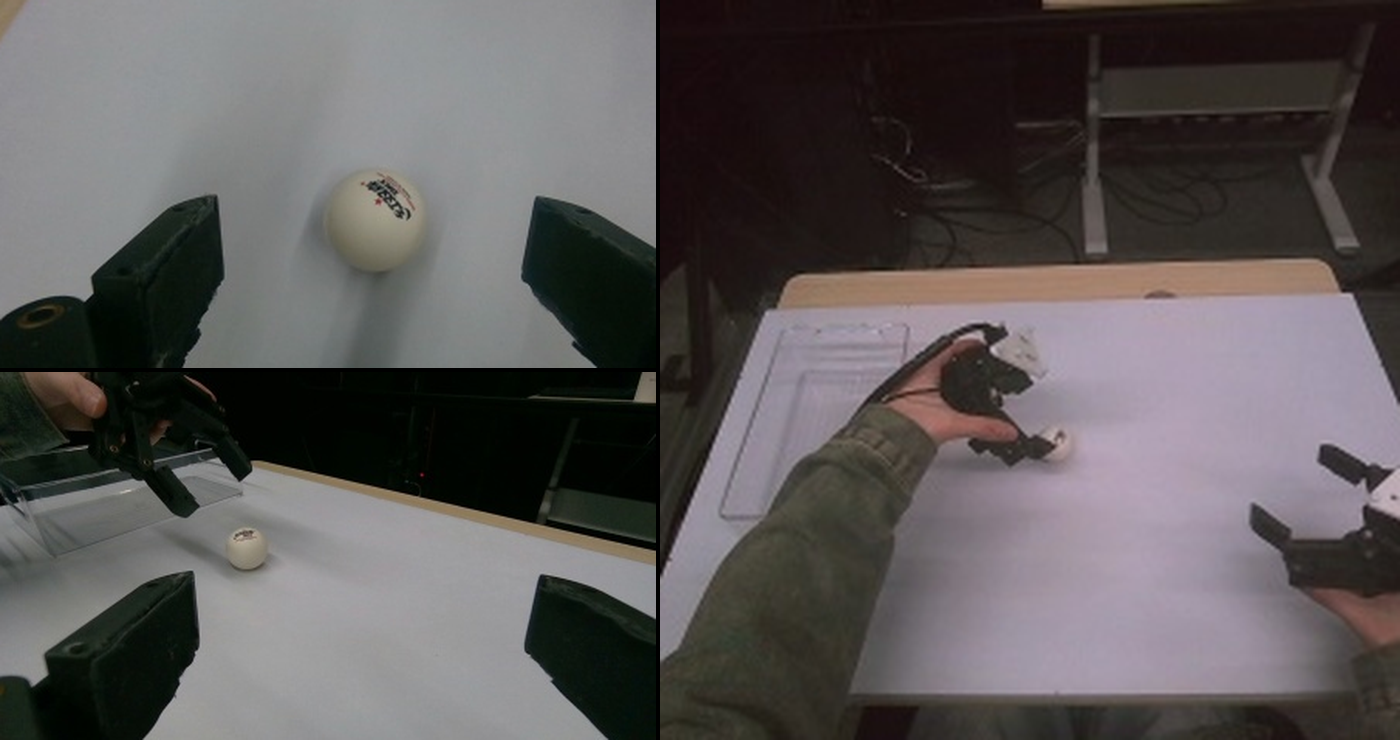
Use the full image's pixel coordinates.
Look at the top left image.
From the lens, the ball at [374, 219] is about 14 cm away.
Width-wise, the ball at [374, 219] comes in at 4 cm.
